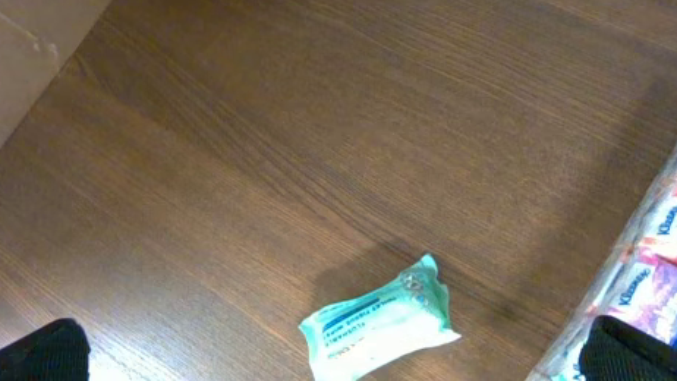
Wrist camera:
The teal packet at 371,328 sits 254 millimetres from the gripper's fingertips.
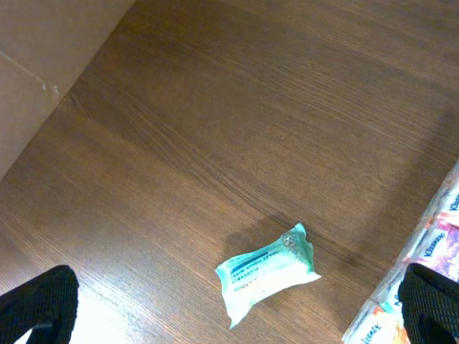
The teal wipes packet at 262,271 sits 254 millimetres from the gripper's fingertips.
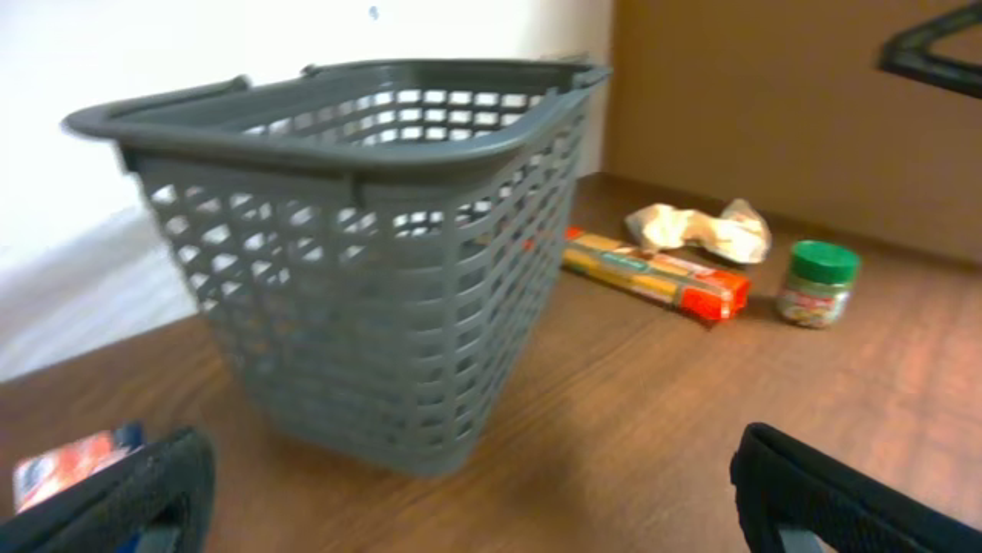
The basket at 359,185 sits 183 millimetres from the gripper's fingertips.
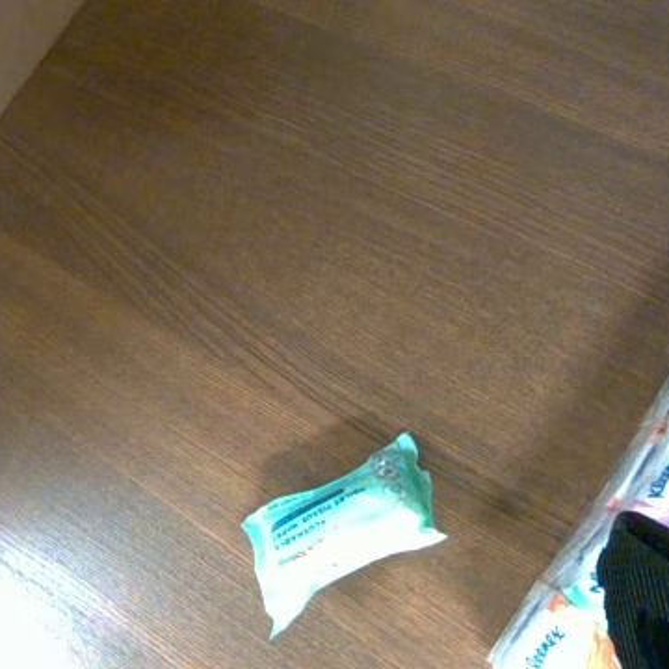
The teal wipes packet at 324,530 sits 261 millimetres from the gripper's fingertips.
